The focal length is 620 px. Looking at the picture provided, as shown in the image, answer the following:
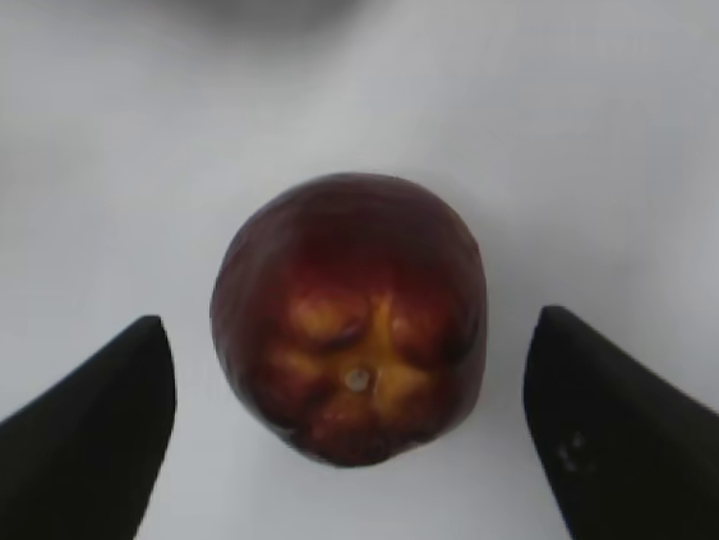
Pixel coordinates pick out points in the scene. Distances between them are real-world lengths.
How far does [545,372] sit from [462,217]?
0.261 feet

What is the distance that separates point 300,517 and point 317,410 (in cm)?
10.8

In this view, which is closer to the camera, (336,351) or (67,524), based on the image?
(67,524)

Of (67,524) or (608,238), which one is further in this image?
(608,238)

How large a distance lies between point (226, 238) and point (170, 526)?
105 millimetres

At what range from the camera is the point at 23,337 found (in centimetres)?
20.6

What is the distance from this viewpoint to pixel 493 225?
184 millimetres

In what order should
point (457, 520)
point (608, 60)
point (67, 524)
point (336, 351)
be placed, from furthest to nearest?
point (457, 520)
point (608, 60)
point (336, 351)
point (67, 524)

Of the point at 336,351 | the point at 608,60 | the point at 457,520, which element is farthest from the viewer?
the point at 457,520

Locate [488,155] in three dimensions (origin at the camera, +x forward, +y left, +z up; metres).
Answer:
(0.179, -0.037, 0.033)

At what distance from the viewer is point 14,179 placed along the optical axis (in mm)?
191

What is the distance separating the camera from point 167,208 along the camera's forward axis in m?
0.190

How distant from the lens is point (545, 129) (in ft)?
0.577

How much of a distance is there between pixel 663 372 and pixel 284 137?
134mm

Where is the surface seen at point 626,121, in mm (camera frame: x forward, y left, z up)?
(174, -74, 41)

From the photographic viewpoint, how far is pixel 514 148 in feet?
0.584

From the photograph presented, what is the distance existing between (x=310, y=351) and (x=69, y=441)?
1.95 inches

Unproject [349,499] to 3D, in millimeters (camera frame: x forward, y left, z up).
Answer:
(214, 3, -76)

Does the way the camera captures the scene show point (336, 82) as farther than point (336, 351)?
Yes

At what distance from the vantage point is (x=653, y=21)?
167 millimetres

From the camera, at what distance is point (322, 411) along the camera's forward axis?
125 mm

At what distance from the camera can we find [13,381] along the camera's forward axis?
0.690 ft

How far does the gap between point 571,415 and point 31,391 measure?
0.179 metres
